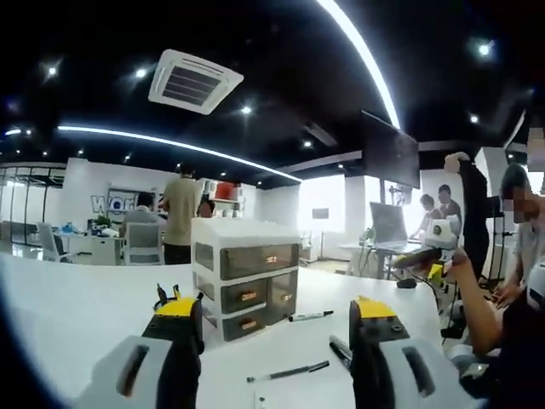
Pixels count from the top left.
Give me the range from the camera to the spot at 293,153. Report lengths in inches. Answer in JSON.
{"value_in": 170.7}
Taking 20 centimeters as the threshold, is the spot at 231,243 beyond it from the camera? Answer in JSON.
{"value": true}
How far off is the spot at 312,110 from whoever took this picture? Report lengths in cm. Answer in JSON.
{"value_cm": 258.3}
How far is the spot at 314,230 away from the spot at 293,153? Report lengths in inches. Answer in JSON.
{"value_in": 89.0}
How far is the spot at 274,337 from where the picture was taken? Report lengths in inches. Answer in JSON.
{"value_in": 12.7}
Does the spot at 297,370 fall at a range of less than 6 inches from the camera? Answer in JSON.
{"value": false}
